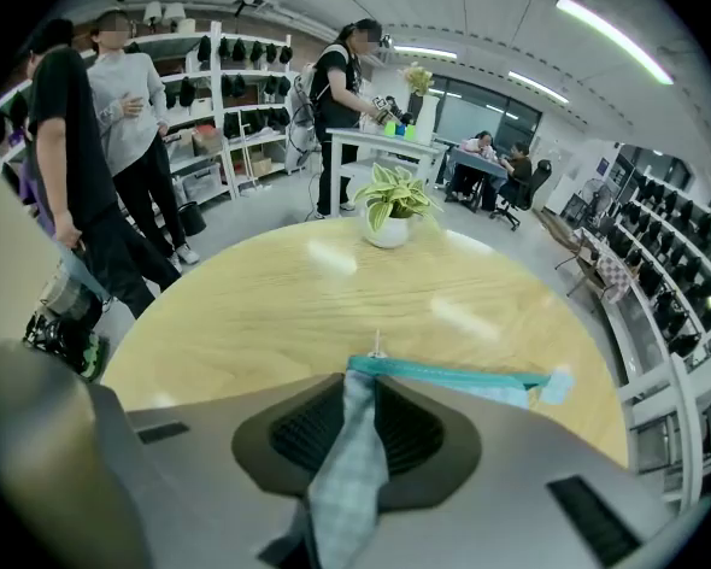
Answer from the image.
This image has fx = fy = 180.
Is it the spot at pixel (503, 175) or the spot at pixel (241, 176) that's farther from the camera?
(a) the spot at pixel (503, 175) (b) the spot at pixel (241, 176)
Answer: b
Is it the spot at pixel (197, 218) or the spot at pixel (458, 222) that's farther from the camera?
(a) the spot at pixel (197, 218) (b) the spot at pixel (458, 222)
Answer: b
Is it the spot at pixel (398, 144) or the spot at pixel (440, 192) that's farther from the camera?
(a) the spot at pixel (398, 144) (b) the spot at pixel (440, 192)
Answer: b
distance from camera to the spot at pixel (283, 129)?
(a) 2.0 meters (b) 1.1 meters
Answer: a
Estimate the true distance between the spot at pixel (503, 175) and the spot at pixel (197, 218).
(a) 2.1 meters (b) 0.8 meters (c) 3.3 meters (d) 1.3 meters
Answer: c
